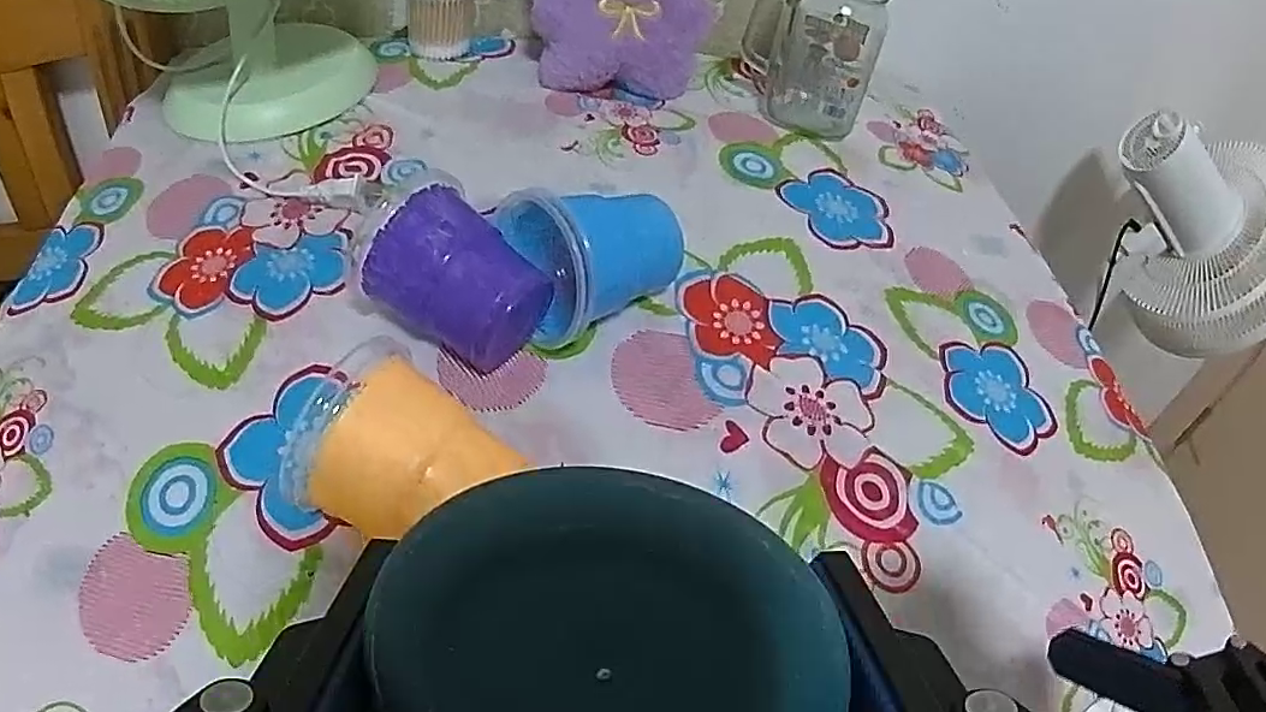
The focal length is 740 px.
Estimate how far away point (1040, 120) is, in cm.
71.5
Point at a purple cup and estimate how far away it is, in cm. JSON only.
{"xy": [458, 277], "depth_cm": 31.7}
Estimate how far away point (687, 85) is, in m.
0.58
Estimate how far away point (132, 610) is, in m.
0.24
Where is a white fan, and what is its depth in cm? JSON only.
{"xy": [1222, 247], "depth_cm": 59.4}
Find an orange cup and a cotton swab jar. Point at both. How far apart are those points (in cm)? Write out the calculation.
Orange cup: pixel (404, 451), depth ≈ 24.7 cm
Cotton swab jar: pixel (440, 6), depth ≈ 52.8 cm
Gap in the image plane ≈ 31.8 cm
Depth gap = 52.8 − 24.7 = 28.1 cm
Total distance = √(gap in the image plane² + depth gap²) = √(31.8² + 28.1²) = 42.4 cm
